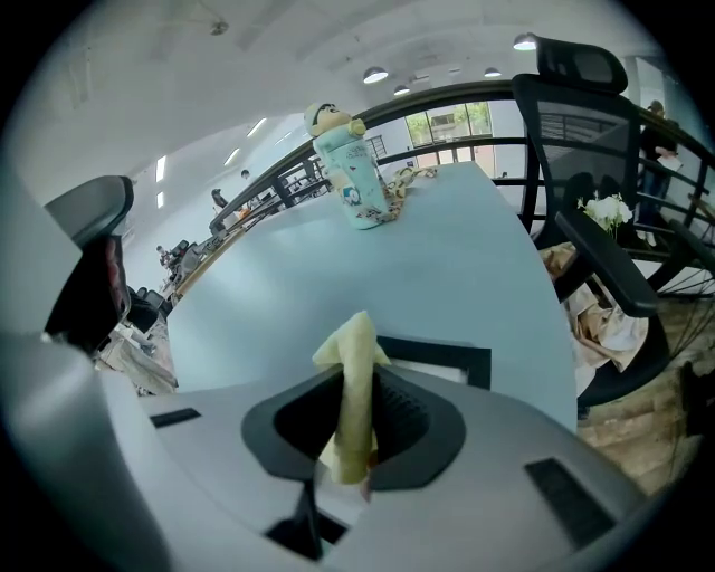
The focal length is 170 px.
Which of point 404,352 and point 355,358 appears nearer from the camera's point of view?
point 355,358

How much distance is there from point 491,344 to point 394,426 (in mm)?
93

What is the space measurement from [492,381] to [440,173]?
1.650 ft

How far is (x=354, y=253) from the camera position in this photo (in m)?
0.260

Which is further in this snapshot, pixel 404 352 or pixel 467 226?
pixel 467 226

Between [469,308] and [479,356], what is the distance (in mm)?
49

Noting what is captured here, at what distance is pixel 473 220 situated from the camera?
0.211m

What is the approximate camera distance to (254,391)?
143mm

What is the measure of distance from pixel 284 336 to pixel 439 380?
0.175m

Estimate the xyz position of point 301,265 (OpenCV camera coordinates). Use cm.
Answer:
(-10.4, -2.4, 29.6)

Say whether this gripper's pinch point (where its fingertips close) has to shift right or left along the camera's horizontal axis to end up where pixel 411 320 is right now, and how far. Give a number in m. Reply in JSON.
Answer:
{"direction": "right", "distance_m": 0.056}

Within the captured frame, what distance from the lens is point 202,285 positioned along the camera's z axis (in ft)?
1.743

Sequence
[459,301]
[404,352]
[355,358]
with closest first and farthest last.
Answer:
[355,358]
[404,352]
[459,301]

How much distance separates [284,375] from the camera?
147mm

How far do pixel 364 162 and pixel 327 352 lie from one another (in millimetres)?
257

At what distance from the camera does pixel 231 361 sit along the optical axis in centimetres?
18.5

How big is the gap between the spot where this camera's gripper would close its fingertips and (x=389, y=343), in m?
0.037

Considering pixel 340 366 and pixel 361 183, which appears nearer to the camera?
pixel 340 366

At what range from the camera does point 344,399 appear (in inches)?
3.34

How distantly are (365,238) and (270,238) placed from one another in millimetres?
399

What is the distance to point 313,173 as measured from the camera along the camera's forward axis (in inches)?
137.06

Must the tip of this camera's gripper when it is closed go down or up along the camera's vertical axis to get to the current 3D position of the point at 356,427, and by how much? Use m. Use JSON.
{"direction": "down", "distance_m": 0.034}

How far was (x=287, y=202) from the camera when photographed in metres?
1.115

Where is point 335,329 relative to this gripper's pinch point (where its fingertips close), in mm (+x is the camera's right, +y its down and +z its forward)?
(-16, 0, 62)

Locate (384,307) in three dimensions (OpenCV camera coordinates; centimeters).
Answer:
(2.7, 3.0, 16.6)

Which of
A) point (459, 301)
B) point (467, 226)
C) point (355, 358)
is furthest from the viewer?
point (467, 226)

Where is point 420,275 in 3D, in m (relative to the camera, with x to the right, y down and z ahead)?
(0.070, -0.003, 0.179)
